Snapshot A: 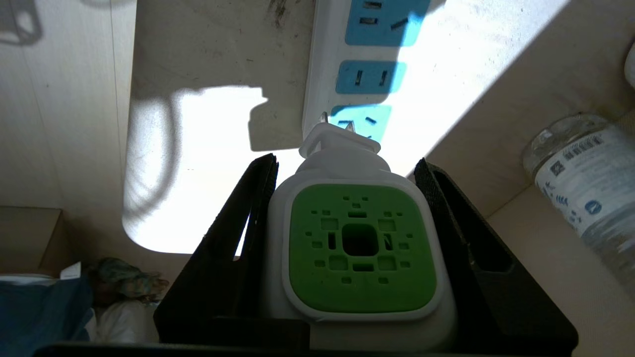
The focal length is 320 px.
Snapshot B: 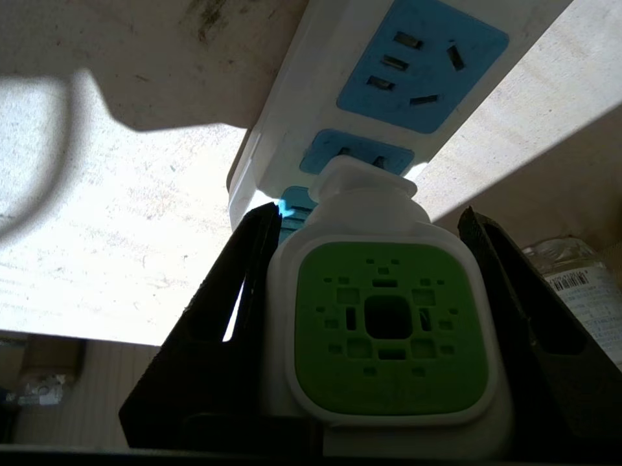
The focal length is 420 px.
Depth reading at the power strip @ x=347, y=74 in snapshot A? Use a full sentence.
The z-distance from the camera to the power strip @ x=347, y=74 in snapshot A is 15.8 centimeters.

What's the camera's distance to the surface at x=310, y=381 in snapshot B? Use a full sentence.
The camera sees the surface at x=310, y=381 in snapshot B at a depth of 7.4 centimeters.

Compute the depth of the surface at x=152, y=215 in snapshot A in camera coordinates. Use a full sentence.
The surface at x=152, y=215 in snapshot A lies at roughly 25.3 centimeters from the camera.

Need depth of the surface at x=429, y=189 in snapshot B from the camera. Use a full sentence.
Relative to the camera, the surface at x=429, y=189 in snapshot B sits at a depth of 19.8 centimeters.

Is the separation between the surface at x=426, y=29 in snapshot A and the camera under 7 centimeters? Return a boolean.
False

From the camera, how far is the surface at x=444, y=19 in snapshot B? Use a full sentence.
In camera coordinates, the surface at x=444, y=19 in snapshot B has a depth of 10.5 centimeters.

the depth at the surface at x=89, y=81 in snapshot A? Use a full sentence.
The camera is separated from the surface at x=89, y=81 in snapshot A by 90.3 centimeters.

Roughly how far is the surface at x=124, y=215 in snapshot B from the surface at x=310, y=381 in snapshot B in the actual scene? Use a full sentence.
The straight-line distance between the surface at x=124, y=215 in snapshot B and the surface at x=310, y=381 in snapshot B is 14.0 centimeters.

